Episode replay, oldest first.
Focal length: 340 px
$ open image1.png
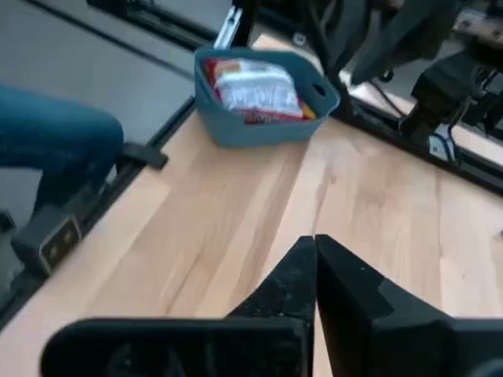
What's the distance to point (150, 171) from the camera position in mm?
Maybe 435 mm.

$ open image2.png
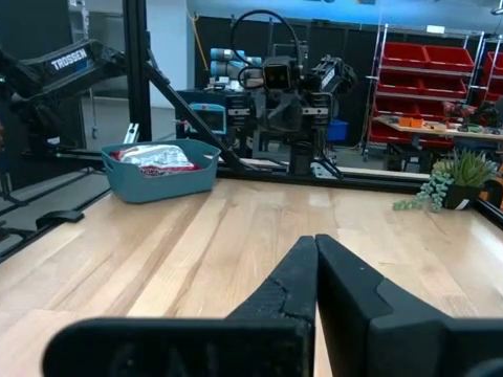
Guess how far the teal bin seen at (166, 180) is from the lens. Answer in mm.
615 mm or so.

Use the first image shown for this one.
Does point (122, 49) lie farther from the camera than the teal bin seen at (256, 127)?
Yes

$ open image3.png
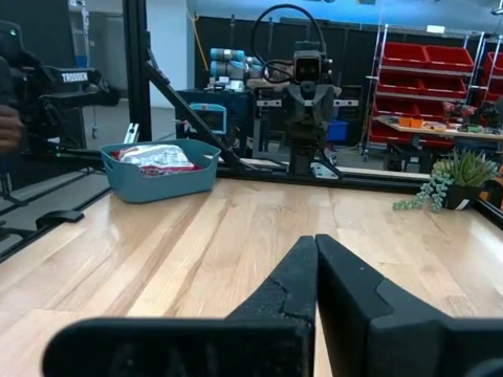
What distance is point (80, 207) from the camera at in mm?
The camera is 586 mm from point (80, 207).

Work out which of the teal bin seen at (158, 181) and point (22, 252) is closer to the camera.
Point (22, 252) is in front.

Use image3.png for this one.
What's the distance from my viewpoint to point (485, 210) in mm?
I'd estimate 617 mm.

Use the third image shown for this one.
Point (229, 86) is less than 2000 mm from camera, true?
No

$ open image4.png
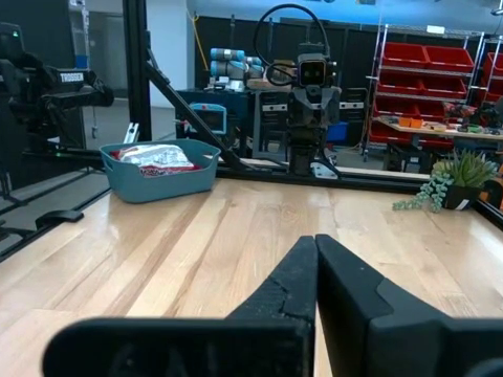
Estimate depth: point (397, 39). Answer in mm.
Approximately 3635 mm.

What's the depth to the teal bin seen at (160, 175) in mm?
604 mm.

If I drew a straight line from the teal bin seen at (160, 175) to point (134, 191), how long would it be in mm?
They're about 50 mm apart.

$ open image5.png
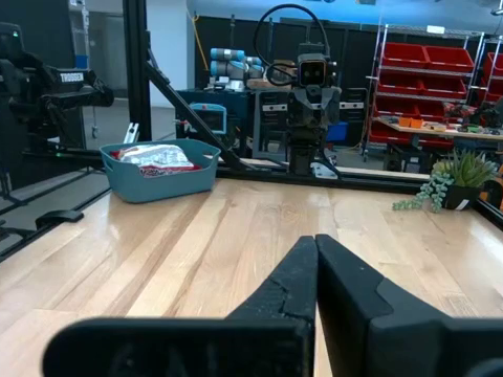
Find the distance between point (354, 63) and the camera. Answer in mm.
Roughly 3781 mm from the viewpoint.

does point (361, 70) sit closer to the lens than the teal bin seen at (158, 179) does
No

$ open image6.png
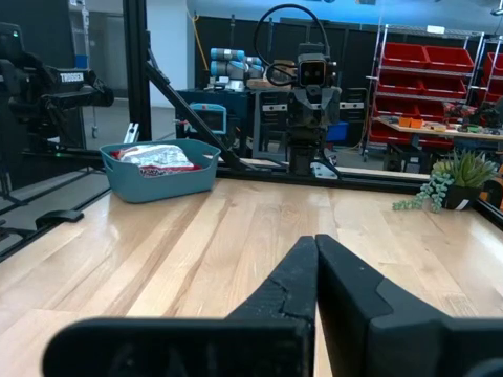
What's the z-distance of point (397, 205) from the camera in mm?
637 mm, roughly.

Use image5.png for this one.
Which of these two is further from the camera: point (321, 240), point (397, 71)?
Point (397, 71) is farther.

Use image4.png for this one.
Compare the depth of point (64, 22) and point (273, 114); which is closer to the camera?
The nearer one is point (273, 114).

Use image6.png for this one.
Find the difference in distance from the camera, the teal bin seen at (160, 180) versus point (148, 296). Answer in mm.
The gap is 237 mm.

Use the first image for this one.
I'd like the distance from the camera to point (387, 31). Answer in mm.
Looks like 211 mm.

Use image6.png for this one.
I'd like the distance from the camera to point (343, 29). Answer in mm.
Estimated at 3735 mm.

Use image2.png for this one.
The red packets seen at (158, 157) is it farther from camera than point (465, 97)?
No

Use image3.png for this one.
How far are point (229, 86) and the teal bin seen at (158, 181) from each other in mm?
They're about 2334 mm apart.

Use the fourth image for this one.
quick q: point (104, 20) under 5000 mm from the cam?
Yes

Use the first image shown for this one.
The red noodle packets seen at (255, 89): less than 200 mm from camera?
No

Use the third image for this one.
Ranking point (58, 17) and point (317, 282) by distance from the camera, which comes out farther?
Point (58, 17) is further.

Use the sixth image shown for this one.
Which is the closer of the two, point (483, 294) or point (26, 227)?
It looks like point (483, 294) is nearer.

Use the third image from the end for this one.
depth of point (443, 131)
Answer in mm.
It's 2780 mm away.

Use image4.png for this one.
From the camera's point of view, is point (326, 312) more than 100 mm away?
No

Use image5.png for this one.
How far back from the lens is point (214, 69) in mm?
Close to 2789 mm.

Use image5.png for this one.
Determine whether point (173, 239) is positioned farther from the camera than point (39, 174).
No

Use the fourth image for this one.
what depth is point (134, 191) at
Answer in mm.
The camera is 595 mm from point (134, 191).

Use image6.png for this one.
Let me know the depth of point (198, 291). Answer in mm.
About 380 mm from the camera.

